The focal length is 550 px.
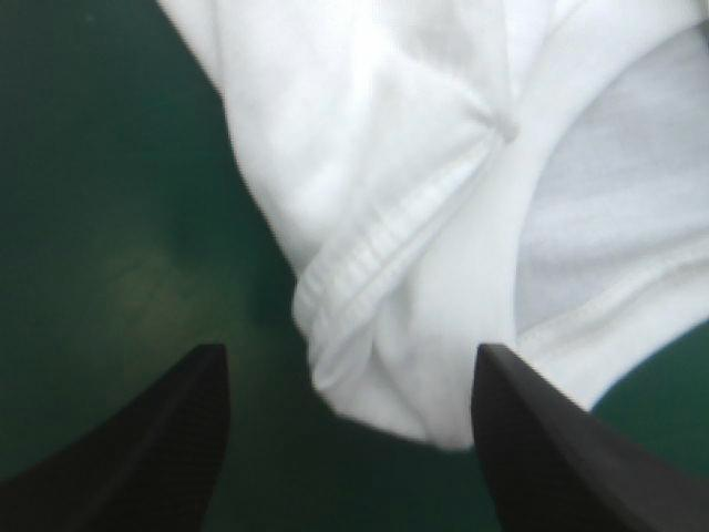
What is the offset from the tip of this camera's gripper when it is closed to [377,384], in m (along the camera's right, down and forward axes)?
(0.005, 0.005, 0.019)

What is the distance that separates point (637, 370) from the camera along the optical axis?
149 mm

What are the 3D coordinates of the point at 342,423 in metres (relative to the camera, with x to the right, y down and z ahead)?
(-0.002, 0.051, 0.151)

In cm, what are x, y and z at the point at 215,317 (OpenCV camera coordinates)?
(-3.5, 2.0, 14.2)

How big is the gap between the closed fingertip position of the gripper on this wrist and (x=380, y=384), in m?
0.020

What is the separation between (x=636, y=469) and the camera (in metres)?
0.072

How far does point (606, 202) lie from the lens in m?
0.135

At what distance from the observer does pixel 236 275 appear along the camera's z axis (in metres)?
0.139

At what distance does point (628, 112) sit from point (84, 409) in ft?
0.516

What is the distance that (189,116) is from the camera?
130mm

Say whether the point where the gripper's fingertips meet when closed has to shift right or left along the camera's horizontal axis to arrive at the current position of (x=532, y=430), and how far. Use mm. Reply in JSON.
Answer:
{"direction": "right", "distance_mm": 27}

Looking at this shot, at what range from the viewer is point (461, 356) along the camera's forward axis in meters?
0.134

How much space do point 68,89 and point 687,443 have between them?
186 mm

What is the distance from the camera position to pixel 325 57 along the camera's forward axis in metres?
0.118

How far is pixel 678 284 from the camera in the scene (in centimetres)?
14.3

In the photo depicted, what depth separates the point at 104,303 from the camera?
0.463 feet

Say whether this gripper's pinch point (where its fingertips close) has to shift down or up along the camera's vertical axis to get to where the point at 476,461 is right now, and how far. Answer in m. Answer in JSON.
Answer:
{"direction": "down", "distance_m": 0.031}

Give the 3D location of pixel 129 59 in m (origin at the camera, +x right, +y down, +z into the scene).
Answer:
(-0.050, -0.041, 0.126)

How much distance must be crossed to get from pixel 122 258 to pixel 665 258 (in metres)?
0.137

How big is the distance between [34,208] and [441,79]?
10.1 centimetres

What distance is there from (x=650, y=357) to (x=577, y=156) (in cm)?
6.0

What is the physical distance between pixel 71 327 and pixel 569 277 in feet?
0.420
